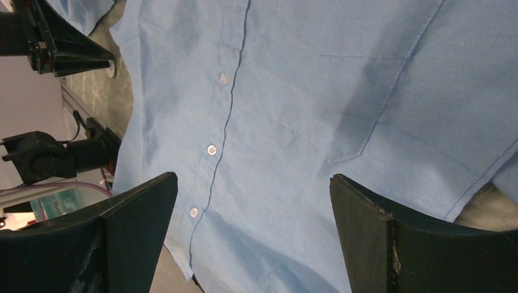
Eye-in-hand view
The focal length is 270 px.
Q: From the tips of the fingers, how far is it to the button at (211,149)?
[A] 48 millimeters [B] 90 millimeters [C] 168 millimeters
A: C
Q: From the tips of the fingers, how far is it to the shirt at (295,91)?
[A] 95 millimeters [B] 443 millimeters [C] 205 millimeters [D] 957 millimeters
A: A
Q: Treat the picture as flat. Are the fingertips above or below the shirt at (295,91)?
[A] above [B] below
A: B
